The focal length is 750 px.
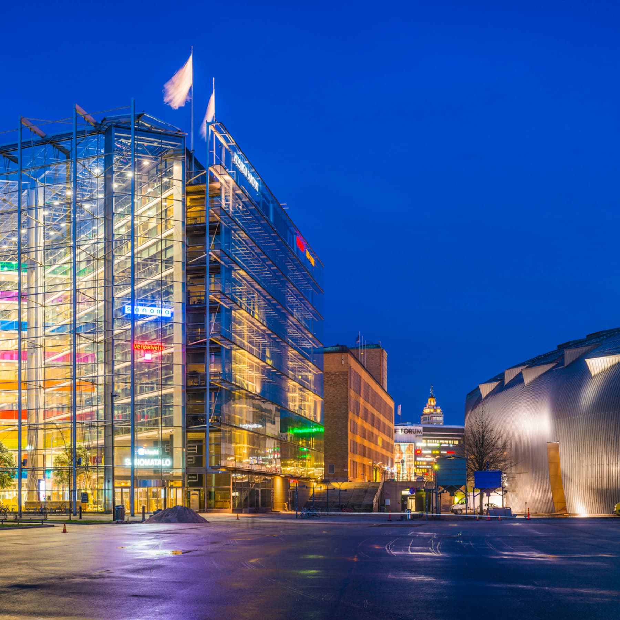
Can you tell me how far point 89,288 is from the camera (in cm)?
6550

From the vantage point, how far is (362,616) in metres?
11.8

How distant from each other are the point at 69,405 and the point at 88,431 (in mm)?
2879

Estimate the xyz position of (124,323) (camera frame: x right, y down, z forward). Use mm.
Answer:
(-15719, 1151, 63812)

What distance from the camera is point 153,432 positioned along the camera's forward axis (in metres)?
63.4

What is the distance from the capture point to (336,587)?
15.1 m

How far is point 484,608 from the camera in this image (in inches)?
499

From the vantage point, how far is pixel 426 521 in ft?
170

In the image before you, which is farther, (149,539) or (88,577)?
(149,539)

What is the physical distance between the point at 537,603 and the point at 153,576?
818 cm

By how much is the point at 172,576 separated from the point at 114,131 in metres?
55.8

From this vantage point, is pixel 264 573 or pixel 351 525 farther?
pixel 351 525

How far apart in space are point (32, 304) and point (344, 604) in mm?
60396

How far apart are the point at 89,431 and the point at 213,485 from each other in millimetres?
11728

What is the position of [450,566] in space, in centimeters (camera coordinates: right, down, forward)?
(363, 663, 1947)

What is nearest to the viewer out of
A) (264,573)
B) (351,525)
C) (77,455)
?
(264,573)

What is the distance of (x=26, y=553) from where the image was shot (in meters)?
22.9

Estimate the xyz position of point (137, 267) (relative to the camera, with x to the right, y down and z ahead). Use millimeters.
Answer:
(-14941, -3679, 65250)

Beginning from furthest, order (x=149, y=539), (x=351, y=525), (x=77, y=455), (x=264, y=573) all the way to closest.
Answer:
(x=77, y=455) → (x=351, y=525) → (x=149, y=539) → (x=264, y=573)

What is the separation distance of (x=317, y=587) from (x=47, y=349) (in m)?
55.9

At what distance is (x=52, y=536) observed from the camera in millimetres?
31781

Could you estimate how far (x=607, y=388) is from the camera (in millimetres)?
78250

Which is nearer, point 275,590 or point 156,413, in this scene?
point 275,590
